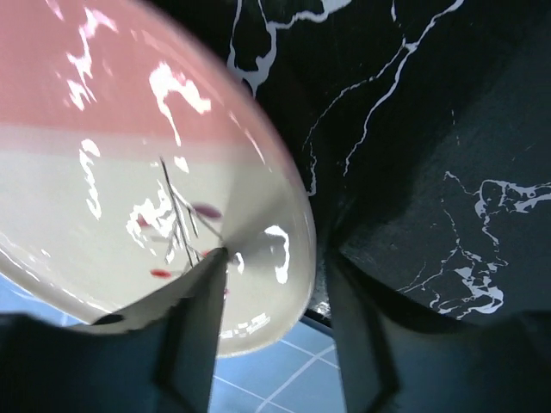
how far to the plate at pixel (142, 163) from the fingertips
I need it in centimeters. roughly 6.8 cm
